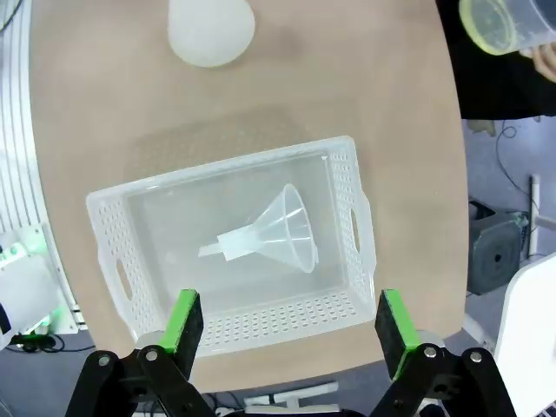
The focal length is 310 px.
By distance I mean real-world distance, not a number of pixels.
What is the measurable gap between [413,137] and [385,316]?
32.9 centimetres

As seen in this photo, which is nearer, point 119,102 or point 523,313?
point 119,102

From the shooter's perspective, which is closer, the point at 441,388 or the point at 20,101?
the point at 441,388

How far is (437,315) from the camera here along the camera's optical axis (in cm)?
44.8

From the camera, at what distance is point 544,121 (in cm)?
138.0

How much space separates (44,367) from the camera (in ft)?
4.419

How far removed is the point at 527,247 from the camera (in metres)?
1.495

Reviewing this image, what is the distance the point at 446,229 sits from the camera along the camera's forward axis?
418 mm

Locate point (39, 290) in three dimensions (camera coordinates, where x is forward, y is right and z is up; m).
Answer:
(0.458, -0.451, -0.148)

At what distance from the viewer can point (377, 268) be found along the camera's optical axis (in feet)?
1.374

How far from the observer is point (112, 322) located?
398mm

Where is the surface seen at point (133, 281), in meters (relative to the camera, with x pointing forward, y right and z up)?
(0.351, -0.178, -0.086)

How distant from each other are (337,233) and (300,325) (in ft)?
0.416

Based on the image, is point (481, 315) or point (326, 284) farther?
point (481, 315)

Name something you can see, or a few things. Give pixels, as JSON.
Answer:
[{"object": "clear funnel", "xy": [274, 228]}, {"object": "beaker", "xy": [499, 22]}]

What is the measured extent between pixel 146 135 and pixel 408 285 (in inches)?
16.32

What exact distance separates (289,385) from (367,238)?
1.363 metres

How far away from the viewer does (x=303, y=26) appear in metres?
0.347
